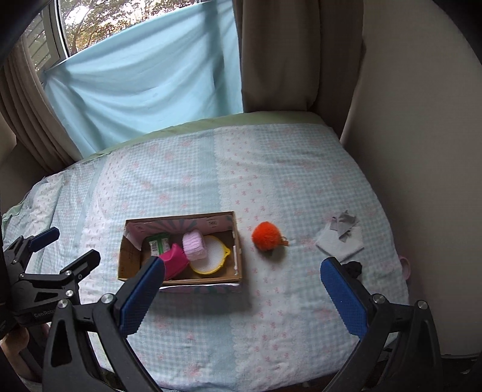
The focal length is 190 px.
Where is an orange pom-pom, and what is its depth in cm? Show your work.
Location: (267, 237)
Endpoints: (258, 225), (274, 248)
Apparent size = √((274 - 258)² + (248 - 225)²) = 28 px
Real size ≈ 7.0 cm
Depth = focal length · real size / apparent size = 190 · 7.0 / 28 = 47.5 cm
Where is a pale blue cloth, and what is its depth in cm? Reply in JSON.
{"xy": [169, 70], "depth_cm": 73.6}
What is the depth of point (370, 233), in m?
0.464
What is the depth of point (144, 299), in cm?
8.0
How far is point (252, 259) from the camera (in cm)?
47.1
